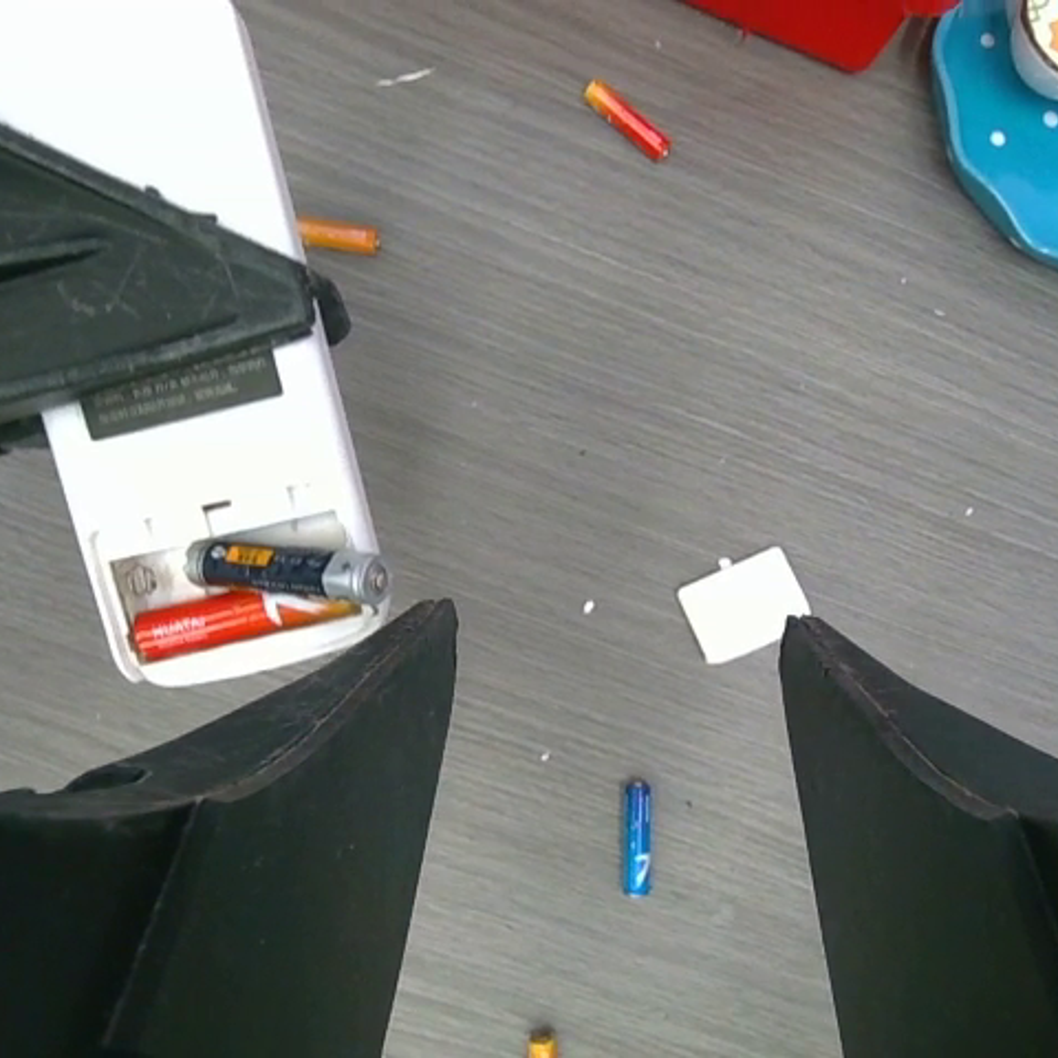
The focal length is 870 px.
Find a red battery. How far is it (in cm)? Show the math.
Position in the image: (210, 622)
Endpoints: (132, 641), (310, 599)
Apparent span = sqrt((310 - 132)^2 + (641 - 599)^2) = 183 px
Real span: about 3.6 cm
Depth = focal length * real span / apparent span = 870 * 3.6 / 183 = 17.1 cm
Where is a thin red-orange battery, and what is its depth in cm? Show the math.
Position in the image: (600, 98)
Endpoints: (588, 87), (666, 155)
Apparent span = sqrt((666 - 588)^2 + (155 - 87)^2) = 103 px
Real span: about 4.4 cm
Depth = focal length * real span / apparent span = 870 * 4.4 / 103 = 37.2 cm
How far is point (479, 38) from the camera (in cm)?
37.3
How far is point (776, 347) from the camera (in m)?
0.38
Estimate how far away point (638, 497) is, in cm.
36.1
